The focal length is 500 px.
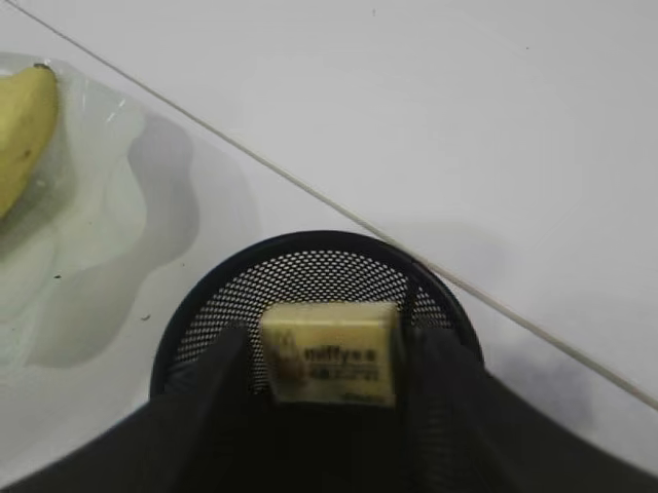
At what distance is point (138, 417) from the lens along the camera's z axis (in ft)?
0.255

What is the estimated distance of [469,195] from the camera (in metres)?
0.288

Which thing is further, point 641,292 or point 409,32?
point 409,32

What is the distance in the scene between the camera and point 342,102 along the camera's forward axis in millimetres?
339

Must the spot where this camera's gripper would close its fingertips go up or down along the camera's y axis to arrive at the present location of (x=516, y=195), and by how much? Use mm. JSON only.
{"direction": "up", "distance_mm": 43}

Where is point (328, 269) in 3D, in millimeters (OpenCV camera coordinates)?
(-1, 14, 161)

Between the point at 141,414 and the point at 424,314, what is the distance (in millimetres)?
89

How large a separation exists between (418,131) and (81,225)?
0.674ft

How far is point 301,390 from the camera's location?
116mm

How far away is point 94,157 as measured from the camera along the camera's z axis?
0.894ft

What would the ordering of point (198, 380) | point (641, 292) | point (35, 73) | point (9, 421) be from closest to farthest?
point (198, 380) < point (9, 421) < point (641, 292) < point (35, 73)

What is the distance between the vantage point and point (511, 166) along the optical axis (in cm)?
29.8

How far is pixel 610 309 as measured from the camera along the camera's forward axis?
0.243 m

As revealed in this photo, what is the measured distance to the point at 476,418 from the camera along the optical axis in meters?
0.076

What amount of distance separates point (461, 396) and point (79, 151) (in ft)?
0.867

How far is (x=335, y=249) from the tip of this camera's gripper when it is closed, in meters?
0.039

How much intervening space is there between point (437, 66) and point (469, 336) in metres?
0.270

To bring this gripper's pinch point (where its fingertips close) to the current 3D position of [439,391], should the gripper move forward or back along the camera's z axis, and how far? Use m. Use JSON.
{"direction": "back", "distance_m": 0.030}

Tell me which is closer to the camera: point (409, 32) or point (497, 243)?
point (497, 243)

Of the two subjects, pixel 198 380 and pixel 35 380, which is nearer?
pixel 198 380

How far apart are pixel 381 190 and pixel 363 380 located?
19.2 centimetres

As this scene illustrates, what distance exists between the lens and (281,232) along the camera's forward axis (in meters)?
0.279

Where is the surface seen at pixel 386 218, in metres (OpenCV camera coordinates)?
(0.031, -0.005, 0.282)

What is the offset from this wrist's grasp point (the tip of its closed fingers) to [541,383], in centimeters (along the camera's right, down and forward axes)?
(9.4, 4.4, 10.3)

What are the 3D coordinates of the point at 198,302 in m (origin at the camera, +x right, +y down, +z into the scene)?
(-0.037, 0.021, 0.140)

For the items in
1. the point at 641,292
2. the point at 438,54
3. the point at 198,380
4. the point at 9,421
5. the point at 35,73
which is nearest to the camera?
the point at 198,380

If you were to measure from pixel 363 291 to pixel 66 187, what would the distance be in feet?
0.697
